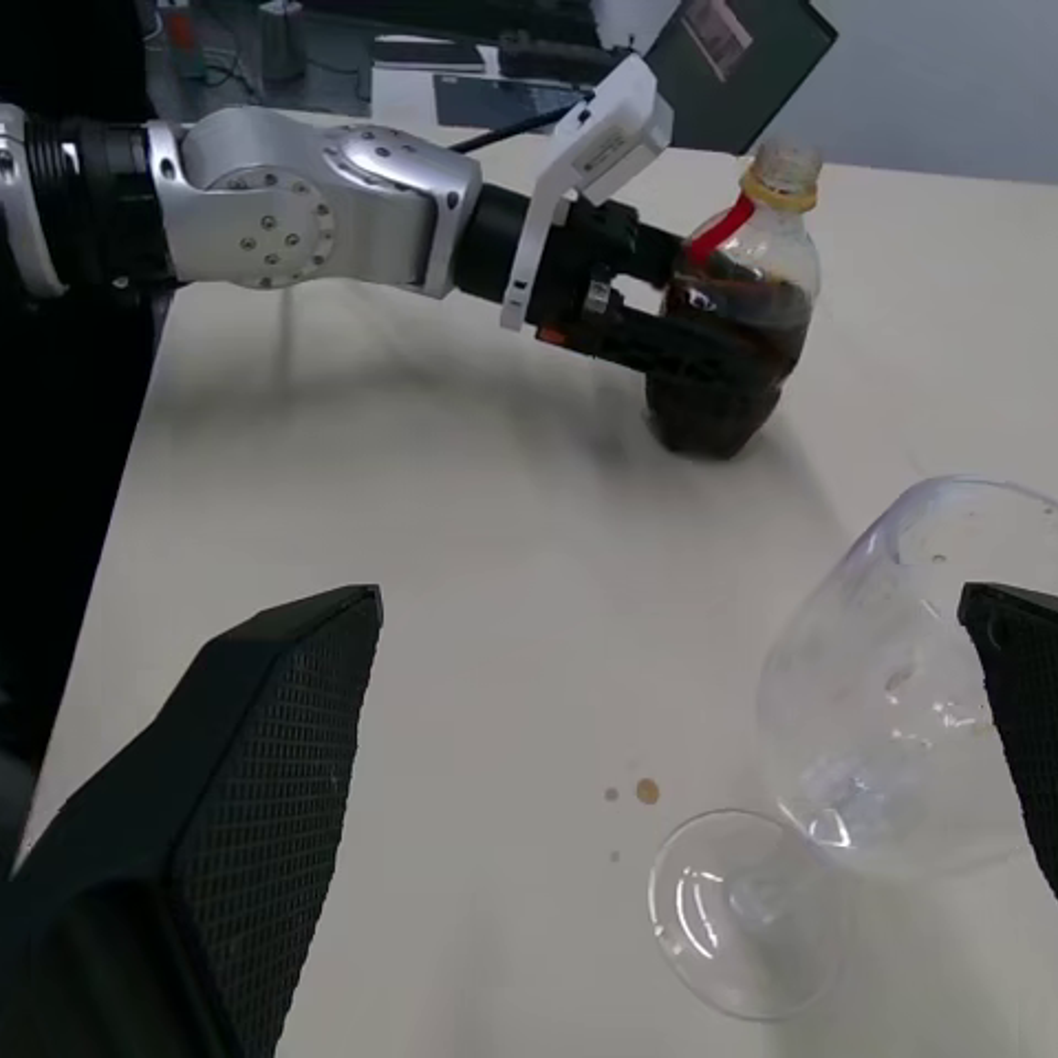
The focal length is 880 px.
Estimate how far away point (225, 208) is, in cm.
31.9
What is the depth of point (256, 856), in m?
0.067
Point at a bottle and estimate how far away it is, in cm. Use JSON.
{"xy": [750, 265], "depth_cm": 36.8}
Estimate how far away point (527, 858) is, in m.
0.286
